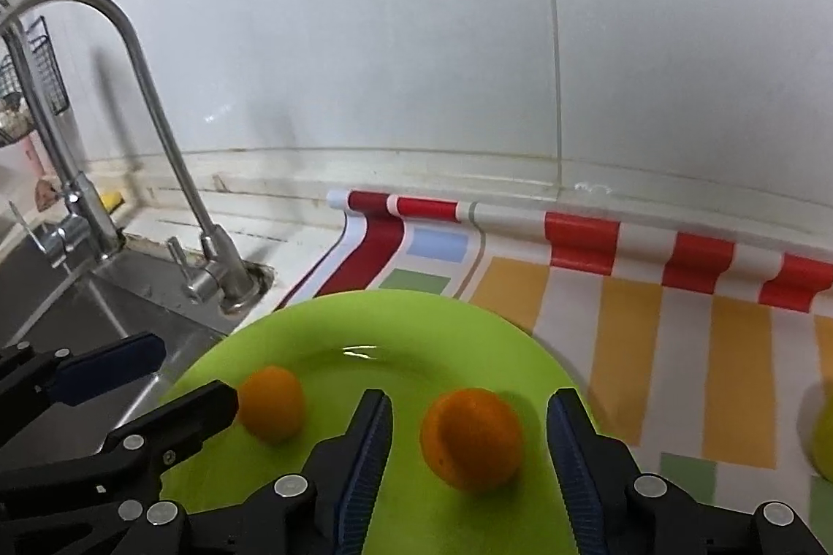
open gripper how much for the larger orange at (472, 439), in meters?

roughly 0.039 m

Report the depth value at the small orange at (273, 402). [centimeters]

roughly 18.1 cm

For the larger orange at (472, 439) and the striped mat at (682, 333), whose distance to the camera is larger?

the striped mat

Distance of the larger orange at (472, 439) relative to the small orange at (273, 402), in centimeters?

roughly 9.2 cm

